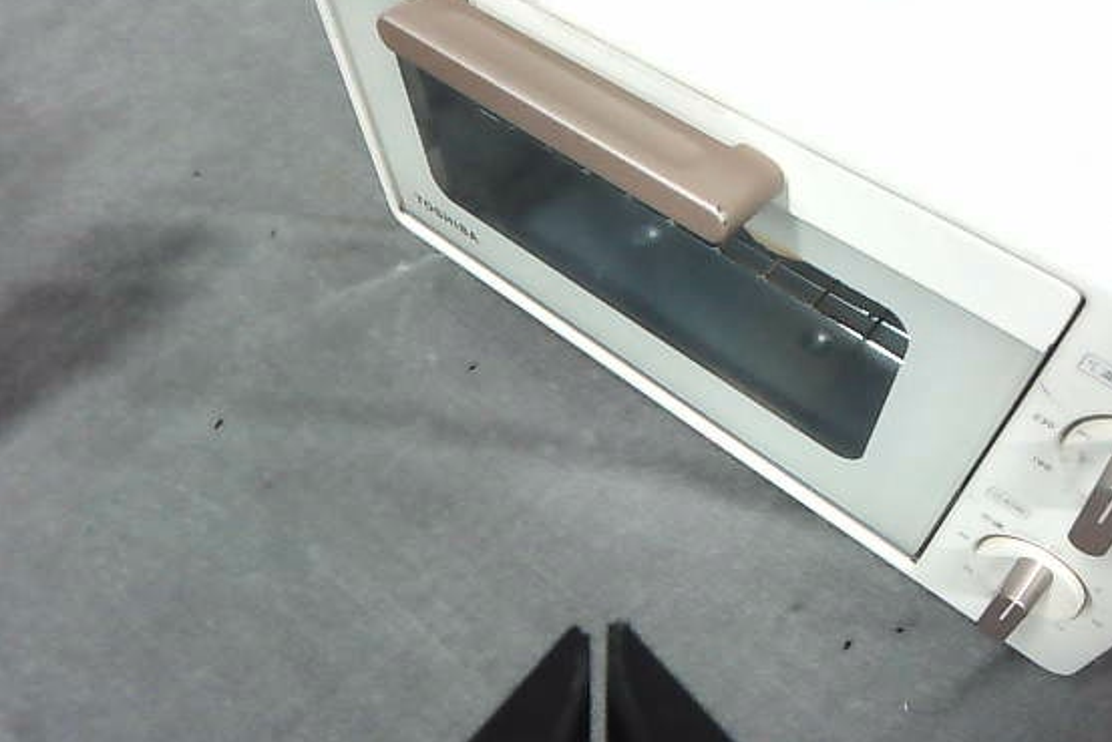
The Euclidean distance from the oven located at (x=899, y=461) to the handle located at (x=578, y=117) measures 15.6 cm.
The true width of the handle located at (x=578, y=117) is 2.4 cm.
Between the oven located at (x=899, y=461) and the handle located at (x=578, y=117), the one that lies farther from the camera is the oven.
